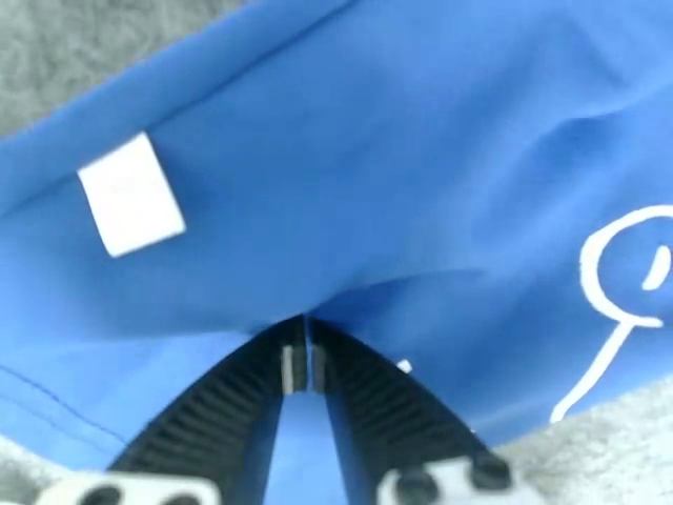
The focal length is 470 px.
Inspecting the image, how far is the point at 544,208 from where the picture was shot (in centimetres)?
10.9

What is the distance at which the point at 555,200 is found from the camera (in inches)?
4.26

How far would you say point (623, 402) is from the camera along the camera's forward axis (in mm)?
160

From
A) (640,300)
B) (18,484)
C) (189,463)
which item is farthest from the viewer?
(18,484)

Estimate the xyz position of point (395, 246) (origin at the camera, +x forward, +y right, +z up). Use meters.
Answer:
(0.111, 0.014, 0.002)

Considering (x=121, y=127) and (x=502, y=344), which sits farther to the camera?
(x=502, y=344)

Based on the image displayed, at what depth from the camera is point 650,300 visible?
122mm

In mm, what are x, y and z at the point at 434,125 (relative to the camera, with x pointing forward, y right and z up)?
(98, 21, 27)

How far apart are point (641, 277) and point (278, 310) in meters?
0.09

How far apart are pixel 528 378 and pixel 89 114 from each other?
12.4 cm

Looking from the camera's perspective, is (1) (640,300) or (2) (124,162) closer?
(2) (124,162)

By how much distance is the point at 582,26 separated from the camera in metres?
0.09

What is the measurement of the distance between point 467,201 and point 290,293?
46 millimetres

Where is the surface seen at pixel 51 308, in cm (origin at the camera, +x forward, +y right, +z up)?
(11.0, -6.5, -1.3)

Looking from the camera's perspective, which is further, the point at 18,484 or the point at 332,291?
the point at 18,484

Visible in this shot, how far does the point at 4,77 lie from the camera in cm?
9.2

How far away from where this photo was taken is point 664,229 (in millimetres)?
113

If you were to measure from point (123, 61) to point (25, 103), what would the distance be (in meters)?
0.02

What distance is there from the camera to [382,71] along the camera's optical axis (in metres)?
0.09

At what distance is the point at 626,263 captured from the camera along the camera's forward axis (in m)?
0.12

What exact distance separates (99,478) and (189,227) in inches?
2.01

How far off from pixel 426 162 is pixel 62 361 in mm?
99

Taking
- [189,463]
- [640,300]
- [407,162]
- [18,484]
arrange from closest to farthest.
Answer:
1. [189,463]
2. [407,162]
3. [640,300]
4. [18,484]
